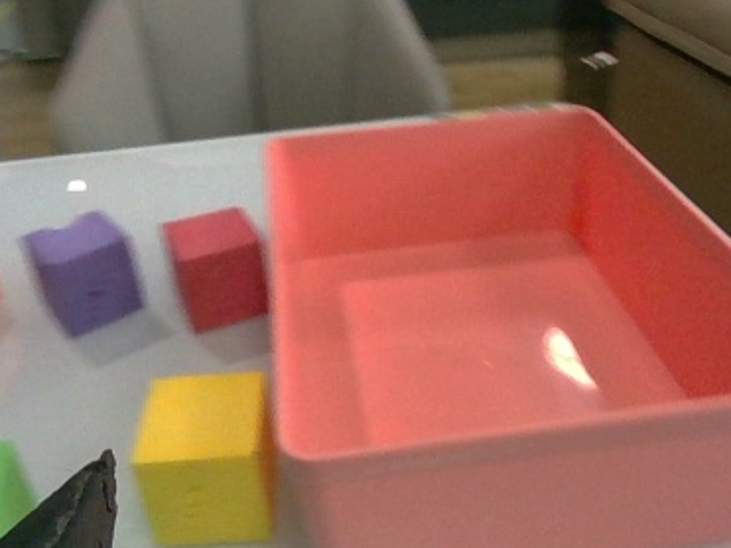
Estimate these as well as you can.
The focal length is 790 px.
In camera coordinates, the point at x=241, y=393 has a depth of 395mm.
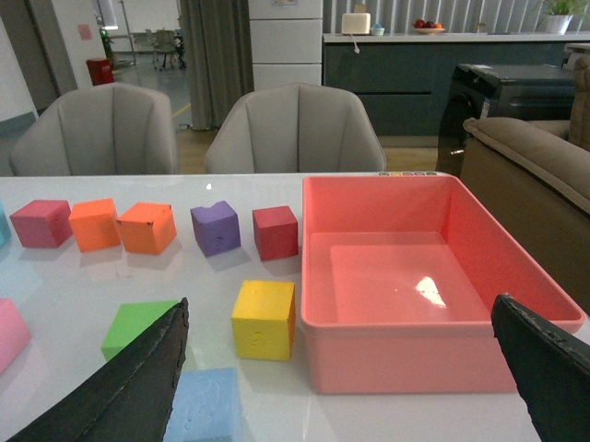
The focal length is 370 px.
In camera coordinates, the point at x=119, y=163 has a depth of 1064mm.
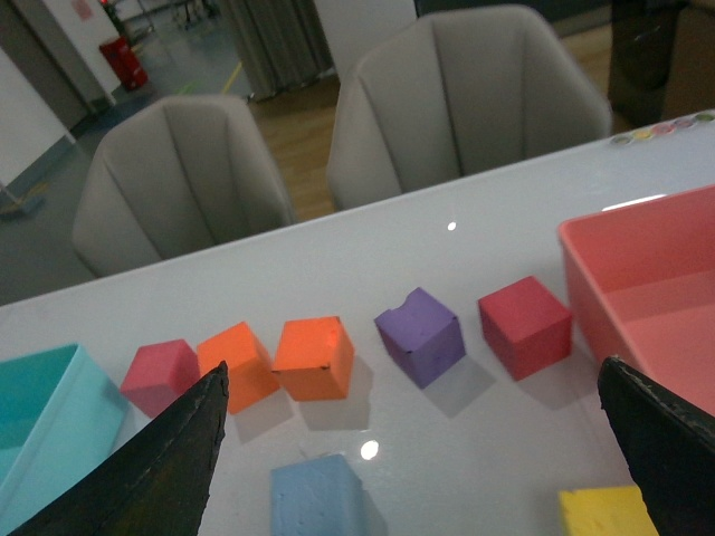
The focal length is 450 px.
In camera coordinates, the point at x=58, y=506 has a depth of 63mm.
